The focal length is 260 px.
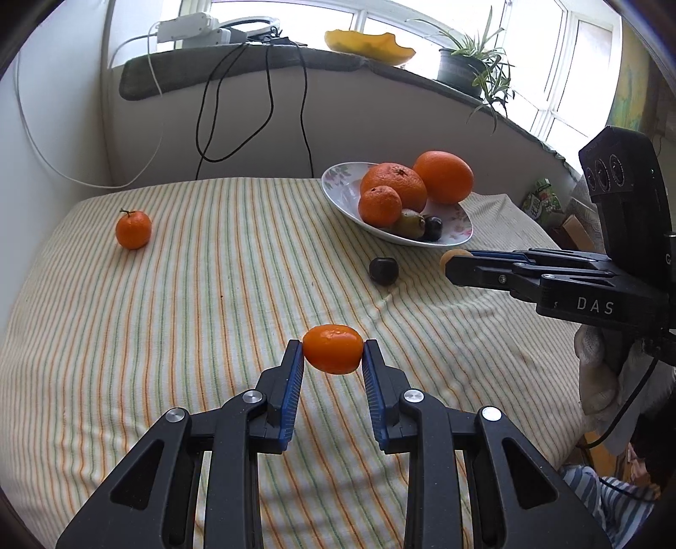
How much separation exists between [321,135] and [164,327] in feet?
1.389

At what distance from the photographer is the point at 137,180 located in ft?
1.178

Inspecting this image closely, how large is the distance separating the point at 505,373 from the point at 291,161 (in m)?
0.470

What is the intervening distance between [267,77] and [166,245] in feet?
1.030

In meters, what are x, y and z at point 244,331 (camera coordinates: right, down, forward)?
(-0.059, 0.033, 0.163)

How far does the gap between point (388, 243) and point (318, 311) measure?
117 millimetres

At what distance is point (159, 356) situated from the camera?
134 millimetres

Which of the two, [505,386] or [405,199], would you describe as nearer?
[505,386]

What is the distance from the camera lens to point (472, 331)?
0.633ft

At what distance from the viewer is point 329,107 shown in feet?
1.284

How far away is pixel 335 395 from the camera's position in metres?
0.141

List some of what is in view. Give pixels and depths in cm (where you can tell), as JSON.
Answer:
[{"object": "potted plant", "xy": [465, 63]}, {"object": "stemmed mandarin", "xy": [133, 229], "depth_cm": 17.8}, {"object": "small orange kumquat", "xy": [333, 349], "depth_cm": 10.9}, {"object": "striped cloth", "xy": [211, 317], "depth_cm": 16.4}]

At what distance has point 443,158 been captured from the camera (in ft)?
0.839

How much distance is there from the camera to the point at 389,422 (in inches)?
2.80

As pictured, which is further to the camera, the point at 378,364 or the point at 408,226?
the point at 408,226

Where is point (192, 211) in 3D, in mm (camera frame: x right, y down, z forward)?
(-149, -74, 241)

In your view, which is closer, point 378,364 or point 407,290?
point 378,364

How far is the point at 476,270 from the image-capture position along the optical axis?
0.455 ft
